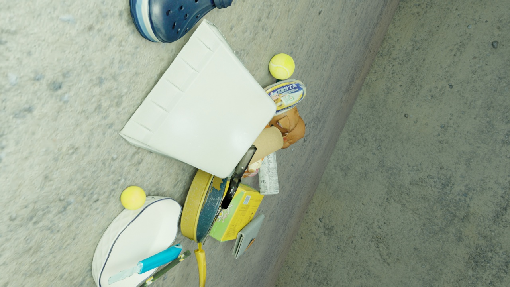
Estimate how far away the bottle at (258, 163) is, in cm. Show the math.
Edges: (269, 126), (247, 176)
Actual size ≈ 14.5 cm
Size in the image = √((269 − 247)² + (176 − 126)²) = 55 px
Focal length ≈ 370 px
Distance = focal length × actual size ÷ size in the image = 370 × 14.5 ÷ 55 = 97.5 cm
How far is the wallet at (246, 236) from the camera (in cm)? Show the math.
Edges: (265, 216), (232, 251)
Actual size ≈ 14.8 cm
Size in the image = √((265 − 232)² + (251 − 216)²) = 48 px
Distance = focal length × actual size ÷ size in the image = 370 × 14.8 ÷ 48 = 114.1 cm
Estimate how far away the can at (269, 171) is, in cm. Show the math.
Edges: (268, 155), (271, 194)
Actual size ≈ 12.0 cm
Size in the image = √((271 − 268)² + (194 − 155)²) = 39 px
Distance = focal length × actual size ÷ size in the image = 370 × 12.0 ÷ 39 = 113.8 cm
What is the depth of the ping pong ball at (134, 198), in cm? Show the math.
Edges: (120, 198), (146, 198)
Actual size ≈ 4.3 cm
Size in the image = 146 − 120 = 26 px
Distance = focal length × actual size ÷ size in the image = 370 × 4.3 ÷ 26 = 61.2 cm
